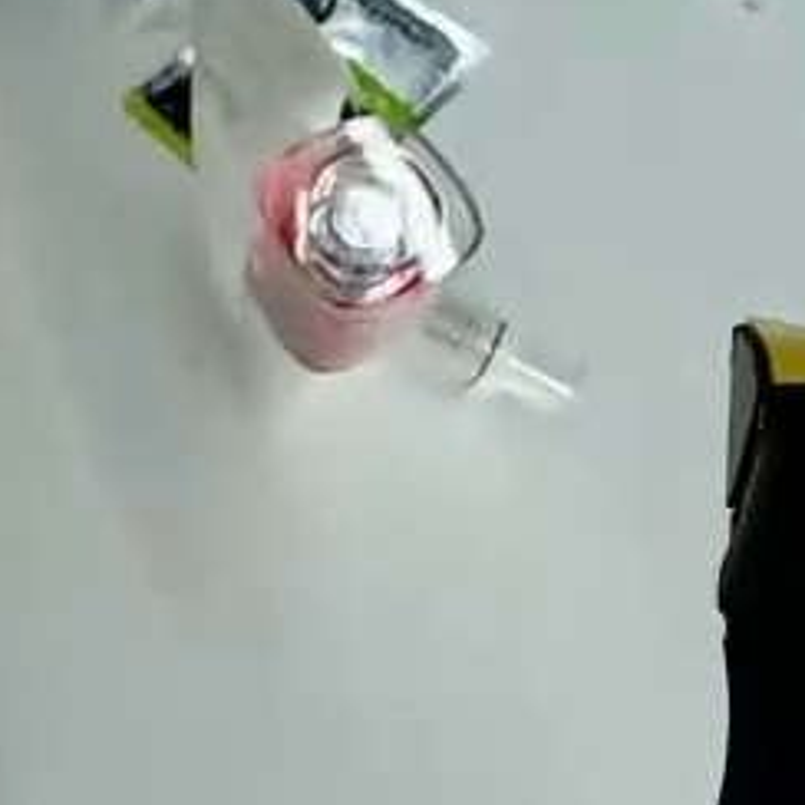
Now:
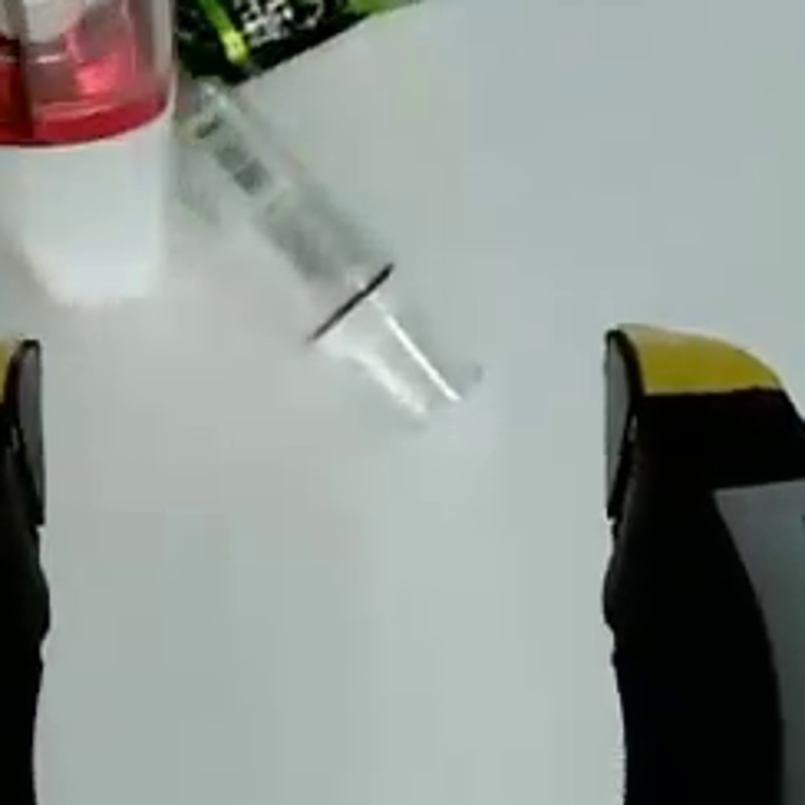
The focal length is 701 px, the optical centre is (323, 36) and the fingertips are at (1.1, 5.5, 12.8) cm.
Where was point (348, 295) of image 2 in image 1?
[484, 353]
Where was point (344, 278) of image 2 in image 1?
[478, 345]
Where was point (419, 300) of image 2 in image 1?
[531, 337]
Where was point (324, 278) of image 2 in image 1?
[466, 348]
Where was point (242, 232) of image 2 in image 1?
[410, 336]
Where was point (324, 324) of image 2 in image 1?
[476, 376]
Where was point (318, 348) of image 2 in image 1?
[471, 393]
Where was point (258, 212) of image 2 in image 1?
[418, 321]
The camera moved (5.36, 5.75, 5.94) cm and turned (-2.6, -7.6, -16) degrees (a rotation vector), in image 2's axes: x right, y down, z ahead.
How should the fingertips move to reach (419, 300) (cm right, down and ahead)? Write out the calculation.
Match in image 1: (531, 337)
Lens distortion: significant, but it mostly cancels in the depth
With the camera's turn undone = (531, 337) rotated by (2.6, 7.6, 16) degrees = (539, 371)
Shift in x = 539 - 419 = 120 px
Pixels from centre = 539 - 323 = 216 px
Depth = (focal length * move right - pixels from centre * move ahead) / shift = (701 * 5.36 - 216 * 5.94) / 120 = (3757.36 - 1283.04) / 120 = 2474.32 / 120 = 20.6 cm
Right of the camera: about 3.0 cm
Down from the camera: about 8.3 cm
From the fingertips = (right, down, depth) - fingertips = (3.0, 8.3, 20.6) - (1.1, 5.5, 12.8) = (1.9, 2.8, 7.8) cm
Would closing now pinch that exact spot? no
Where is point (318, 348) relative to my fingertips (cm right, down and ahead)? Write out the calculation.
Match in image 1: (471, 393)
Lens distortion: significant, but it mostly cancels in the depth
With the camera's turn undone = (471, 393) rotated by (2.6, 7.6, 16) degrees = (463, 403)
Shift in x = 463 - 318 = 145 px
Pixels from centre = 463 - 323 = 140 px
Depth = (focal length * move right - pixels from centre * move ahead) / shift = (701 * 5.36 - 140 * 5.94) / 145 = (3757.36 - 831.6) / 145 = 2925.76 / 145 = 20.2 cm
Right of the camera: about -0.1 cm
Down from the camera: about 9.7 cm
From the fingertips = (right, down, depth) - fingertips = (-0.1, 9.7, 20.2) - (1.1, 5.5, 12.8) = (-1.2, 4.2, 7.4) cm
Would closing now pinch that exact spot? no
